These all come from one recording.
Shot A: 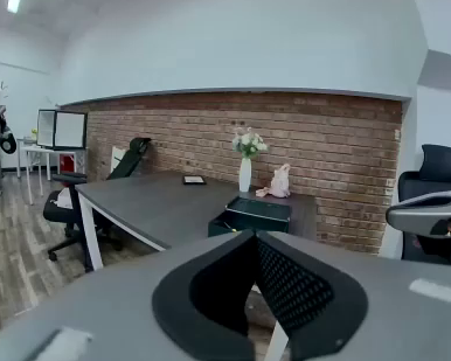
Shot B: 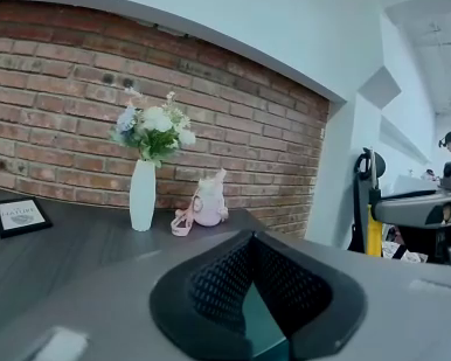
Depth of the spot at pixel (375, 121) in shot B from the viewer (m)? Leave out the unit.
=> 0.866
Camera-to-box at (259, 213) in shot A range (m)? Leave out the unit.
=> 0.646
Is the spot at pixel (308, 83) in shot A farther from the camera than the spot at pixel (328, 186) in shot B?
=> No
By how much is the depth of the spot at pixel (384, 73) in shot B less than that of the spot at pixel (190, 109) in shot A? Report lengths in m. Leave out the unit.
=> 0.777
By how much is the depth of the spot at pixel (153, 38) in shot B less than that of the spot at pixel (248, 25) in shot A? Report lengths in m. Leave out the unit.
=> 0.397
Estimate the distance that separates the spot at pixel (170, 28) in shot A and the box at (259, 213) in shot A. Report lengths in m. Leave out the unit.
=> 1.648
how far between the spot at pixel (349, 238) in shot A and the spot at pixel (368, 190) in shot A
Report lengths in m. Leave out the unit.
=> 0.355
